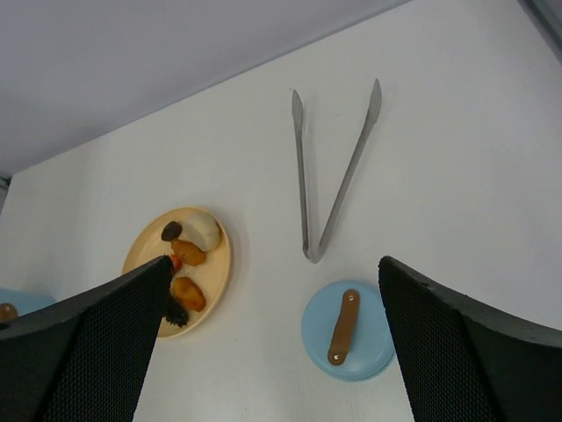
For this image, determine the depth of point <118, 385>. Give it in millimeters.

The depth is 101mm.

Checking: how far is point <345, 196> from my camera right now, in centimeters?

46.4cm from the camera.

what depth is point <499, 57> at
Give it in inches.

It's roughly 17.9in from the lens.

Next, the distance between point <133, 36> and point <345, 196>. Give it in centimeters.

Roughly 46.0cm in a straight line.

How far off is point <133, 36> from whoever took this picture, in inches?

It's roughly 23.1in from the lens.

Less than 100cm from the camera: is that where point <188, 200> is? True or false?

true

